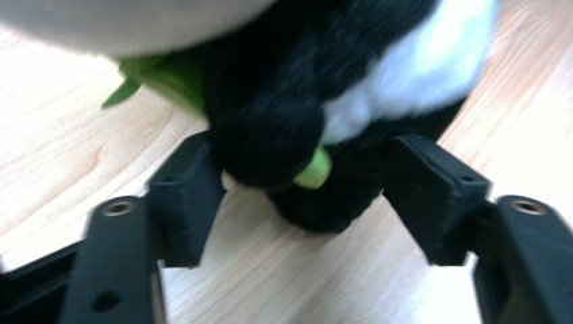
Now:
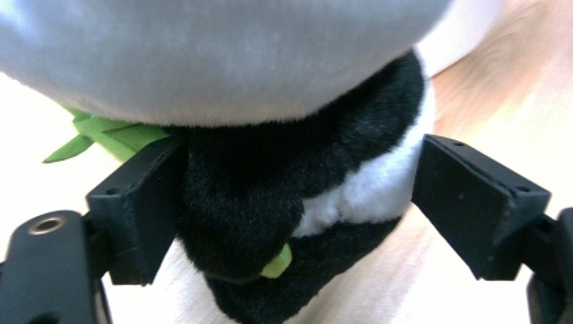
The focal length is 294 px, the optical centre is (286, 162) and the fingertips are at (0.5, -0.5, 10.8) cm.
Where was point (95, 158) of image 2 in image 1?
[146, 99]
